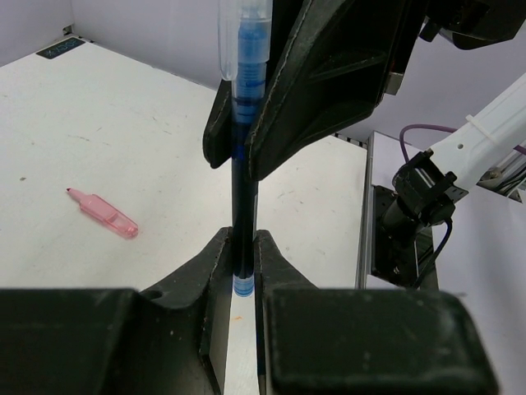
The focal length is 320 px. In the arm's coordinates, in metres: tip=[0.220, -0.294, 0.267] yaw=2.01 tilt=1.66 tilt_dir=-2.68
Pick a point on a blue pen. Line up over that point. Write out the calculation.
Blue pen: at (245, 20)
Where the gripper would land: (245, 236)
Offset right in the image ~ -0.020 m
Offset up in the image ~ 0.000 m
Image right, in the arm's axes = (cos(yaw), sin(yaw)) = (cos(2.01), sin(2.01)) = (-0.425, 0.905)
Image up, in the arm's axes = (-sin(yaw), cos(yaw)) = (-0.905, -0.425)
Move = offset right * image right + offset up * image up = -0.020 * (-0.425, 0.905) + 0.000 * (-0.905, -0.425) = (0.009, -0.018) m
Target = tip + move = (0.220, -0.294) + (0.009, -0.018) = (0.229, -0.312) m
Distance to move = sqrt(0.009**2 + (-0.018)**2) = 0.02012 m
Lined up to begin with (within 0.02 m)? 0.02012 >= 0.02, so no
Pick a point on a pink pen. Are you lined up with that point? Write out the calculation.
Pink pen: at (94, 206)
Where the gripper would land: (245, 236)
Offset right in the image ~ -0.161 m
Offset up in the image ~ 0.200 m
Image right, in the arm's axes = (cos(yaw), sin(yaw)) = (cos(2.01), sin(2.01)) = (-0.425, 0.905)
Image up, in the arm's axes = (-sin(yaw), cos(yaw)) = (-0.905, -0.425)
Move = offset right * image right + offset up * image up = -0.161 * (-0.425, 0.905) + 0.200 * (-0.905, -0.425) = (-0.113, -0.231) m
Target = tip + move = (0.220, -0.294) + (-0.113, -0.231) = (0.107, -0.525) m
Distance to move = sqrt((-0.113)**2 + (-0.231)**2) = 0.257 m
Lined up (within 0.02 m)? 0.257 >= 0.02, so no
